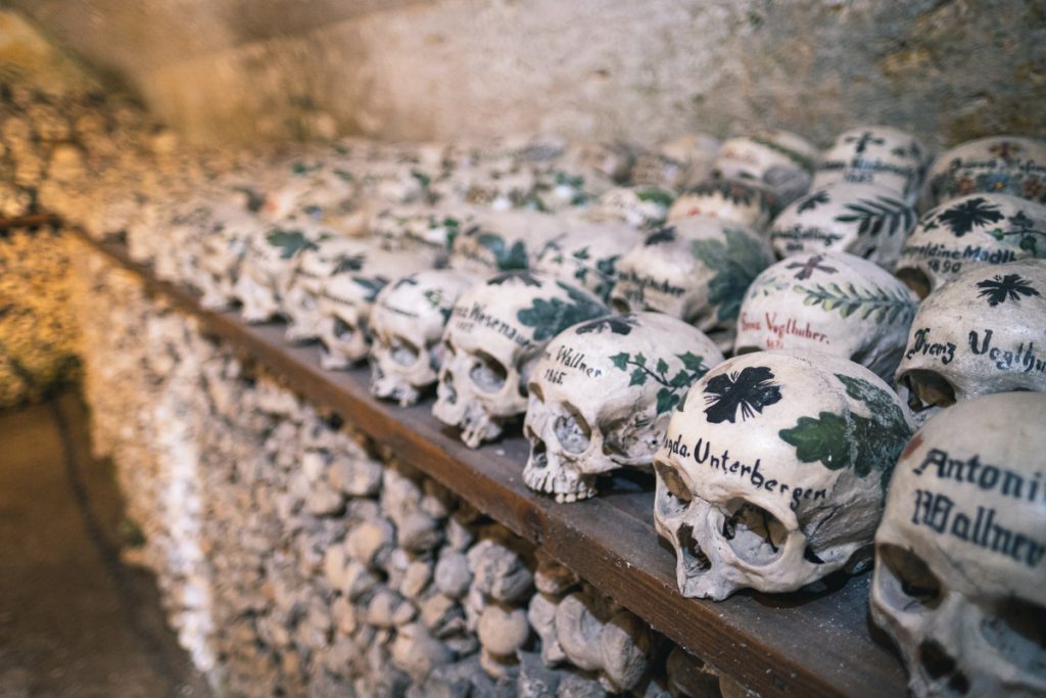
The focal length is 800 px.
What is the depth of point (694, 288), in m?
0.689
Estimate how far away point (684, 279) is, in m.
0.689
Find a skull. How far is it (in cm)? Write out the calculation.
Pixel: (775, 472)
Edges: (677, 576), (873, 374)
Apparent size = √((873 - 677)² + (576 - 374)²) = 281 px
Real size ≈ 17.0 cm
Depth = focal length · real size / apparent size = 800 · 17.0 / 281 = 48.4 cm
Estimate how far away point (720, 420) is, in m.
0.485
